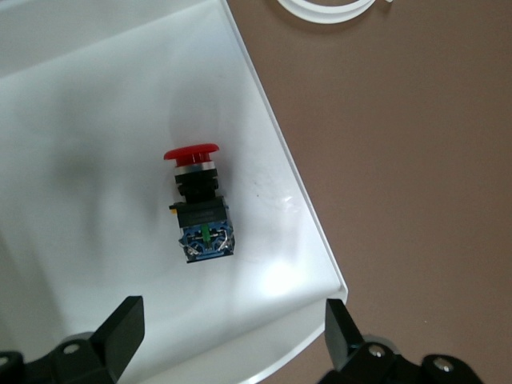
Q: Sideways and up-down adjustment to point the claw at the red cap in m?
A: left by 0.03 meters; up by 0.08 meters
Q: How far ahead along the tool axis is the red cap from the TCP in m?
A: 0.05 meters
